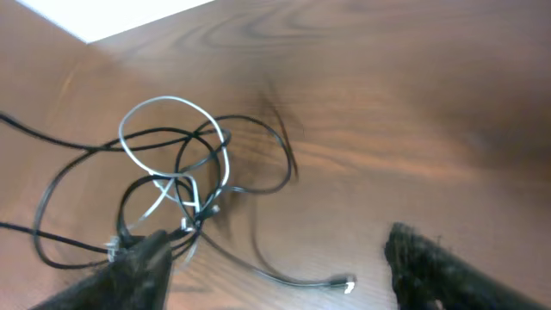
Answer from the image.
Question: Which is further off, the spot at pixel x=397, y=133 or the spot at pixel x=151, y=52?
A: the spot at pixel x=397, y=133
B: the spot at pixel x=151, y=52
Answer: B

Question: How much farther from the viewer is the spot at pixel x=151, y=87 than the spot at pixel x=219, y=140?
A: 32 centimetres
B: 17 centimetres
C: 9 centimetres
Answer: B

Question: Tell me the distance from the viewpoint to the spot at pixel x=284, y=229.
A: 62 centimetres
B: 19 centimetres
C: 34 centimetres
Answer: C

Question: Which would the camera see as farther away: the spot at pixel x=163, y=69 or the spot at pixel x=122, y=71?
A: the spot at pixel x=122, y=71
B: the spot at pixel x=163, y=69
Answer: A

